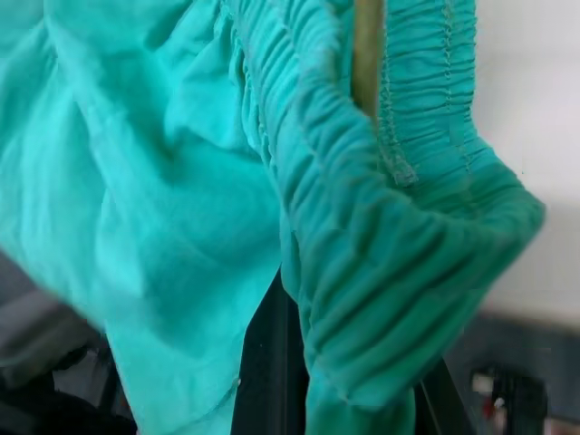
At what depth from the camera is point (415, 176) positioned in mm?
89

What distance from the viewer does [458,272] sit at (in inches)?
3.06

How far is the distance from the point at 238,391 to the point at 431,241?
0.161 feet

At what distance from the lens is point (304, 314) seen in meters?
0.068

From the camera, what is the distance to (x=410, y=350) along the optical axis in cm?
7.1

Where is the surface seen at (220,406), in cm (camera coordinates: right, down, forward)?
(-1.8, 5.2, 9.9)

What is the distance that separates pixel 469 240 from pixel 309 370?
0.044m

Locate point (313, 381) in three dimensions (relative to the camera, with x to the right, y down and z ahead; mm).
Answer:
(5, 29, 64)

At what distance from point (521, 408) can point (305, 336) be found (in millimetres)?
889

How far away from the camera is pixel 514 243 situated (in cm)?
7.8

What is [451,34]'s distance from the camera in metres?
0.104

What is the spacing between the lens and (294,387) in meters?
0.058

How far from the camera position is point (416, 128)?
10.2cm

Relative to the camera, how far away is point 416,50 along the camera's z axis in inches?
4.15

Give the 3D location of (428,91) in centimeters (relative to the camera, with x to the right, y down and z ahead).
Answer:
(4.4, -3.9, 11.0)
